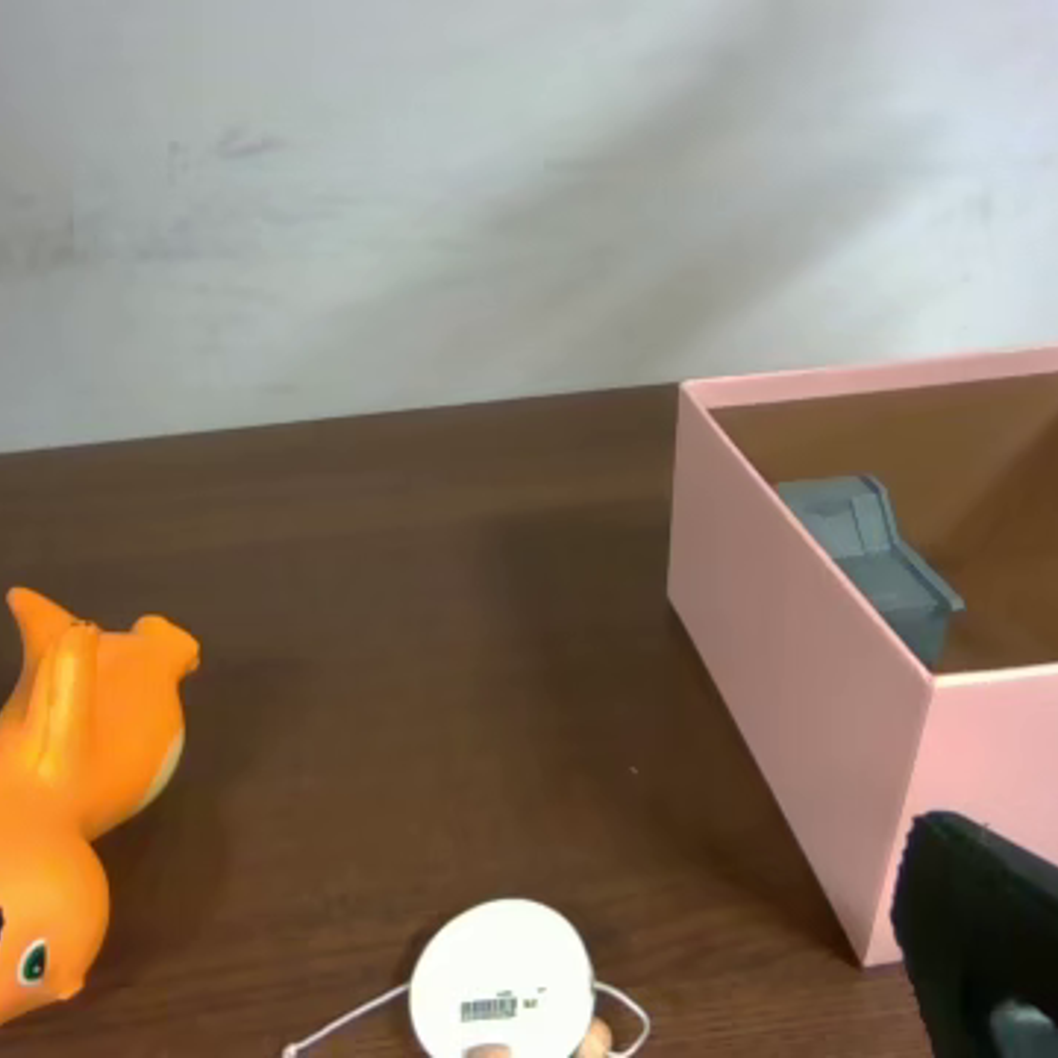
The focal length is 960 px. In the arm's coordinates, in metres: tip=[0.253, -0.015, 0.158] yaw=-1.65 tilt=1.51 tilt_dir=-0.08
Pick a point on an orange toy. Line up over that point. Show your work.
Orange toy: pixel (69, 765)
Spot straight below the gripper: below the picture
Offset right in the picture ≈ -0.120 m
Offset up in the picture ≈ 0.142 m
Picture right, in the arm's axes = (cos(yaw), sin(yaw)) = (cos(-1.65), sin(-1.65)) = (-0.079, -0.997)
Picture up, in the arm's axes = (-sin(yaw), cos(yaw)) = (0.997, -0.079)
Move = offset right × picture right + offset up × picture up = -0.120 × (-0.079, -0.997) + 0.142 × (0.997, -0.079) = (0.151, 0.108) m
Goal = tip + move = (0.253, -0.015) + (0.151, 0.108) = (0.404, 0.093) m
Distance to move = √(0.151² + 0.108²) = 0.186 m
Lined up already (within 0.02 m)? 0.186 ≥ 0.02, so no
